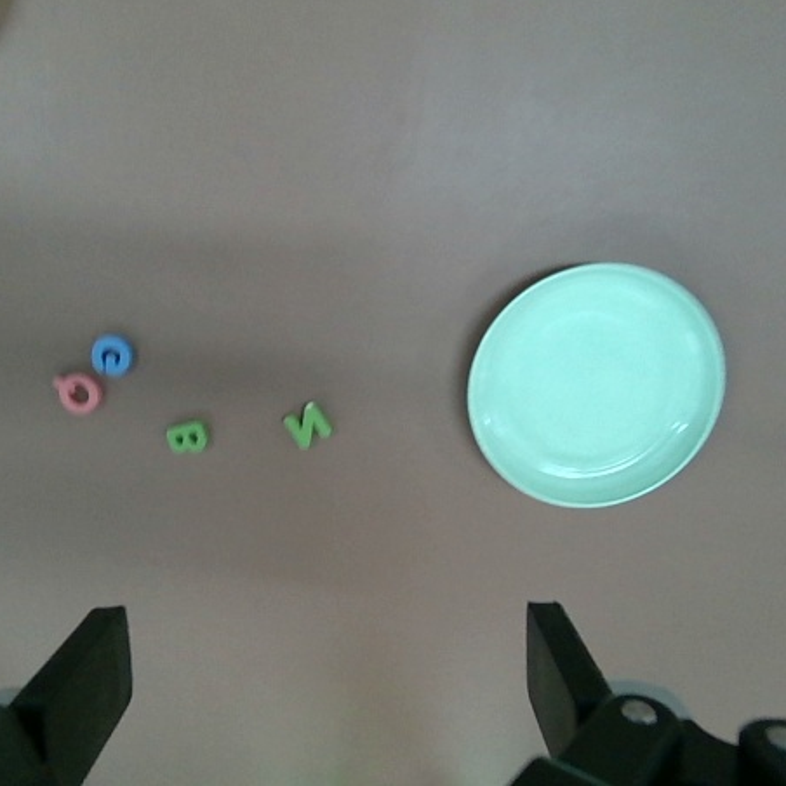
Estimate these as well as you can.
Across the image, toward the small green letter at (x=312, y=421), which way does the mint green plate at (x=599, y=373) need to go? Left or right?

Left

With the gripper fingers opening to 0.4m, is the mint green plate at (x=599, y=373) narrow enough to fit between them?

Yes

